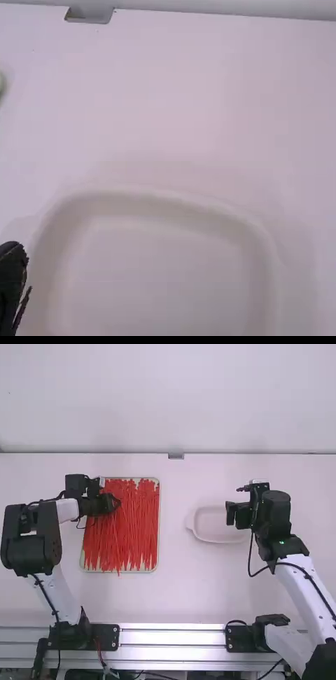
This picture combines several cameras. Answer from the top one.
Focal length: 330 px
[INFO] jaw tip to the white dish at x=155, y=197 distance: 18.1 cm
